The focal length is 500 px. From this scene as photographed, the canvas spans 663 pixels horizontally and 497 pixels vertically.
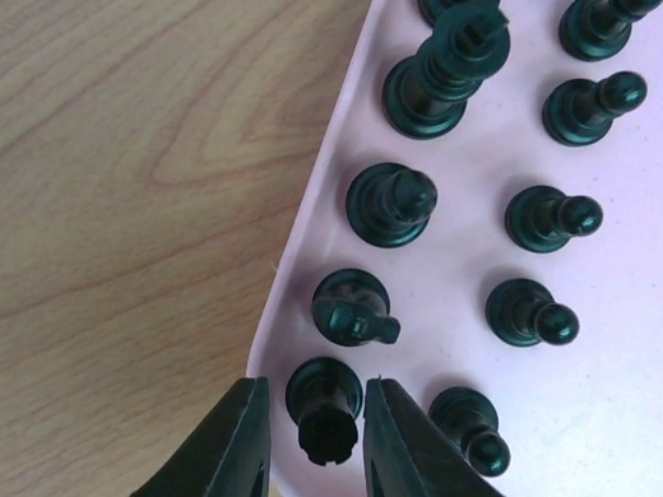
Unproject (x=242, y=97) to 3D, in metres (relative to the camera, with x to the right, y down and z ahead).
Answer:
(-0.021, -0.037, 0.119)

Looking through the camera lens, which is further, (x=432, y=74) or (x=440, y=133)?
(x=440, y=133)

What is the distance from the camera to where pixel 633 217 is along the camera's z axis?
0.121 m

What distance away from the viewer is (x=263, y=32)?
119 millimetres

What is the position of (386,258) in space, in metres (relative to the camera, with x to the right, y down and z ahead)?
(0.013, 0.002, 0.118)

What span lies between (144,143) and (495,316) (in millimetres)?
92

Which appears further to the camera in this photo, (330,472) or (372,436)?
(330,472)

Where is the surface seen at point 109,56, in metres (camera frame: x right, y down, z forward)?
(-0.054, -0.047, 0.117)

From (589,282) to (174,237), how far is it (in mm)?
100

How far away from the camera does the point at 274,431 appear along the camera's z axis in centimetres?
11.2

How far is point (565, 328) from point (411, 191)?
0.042 meters

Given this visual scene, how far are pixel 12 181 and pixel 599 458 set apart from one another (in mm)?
156

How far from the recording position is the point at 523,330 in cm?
11.1

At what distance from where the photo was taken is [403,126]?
11.3cm

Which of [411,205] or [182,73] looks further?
[182,73]

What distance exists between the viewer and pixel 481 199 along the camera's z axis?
0.389ft

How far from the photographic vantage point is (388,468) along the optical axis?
0.243 feet

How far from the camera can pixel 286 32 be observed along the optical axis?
11.9cm

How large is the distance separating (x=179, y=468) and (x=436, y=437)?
1.34 inches

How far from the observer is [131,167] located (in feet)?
0.387

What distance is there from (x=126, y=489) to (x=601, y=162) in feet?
0.453
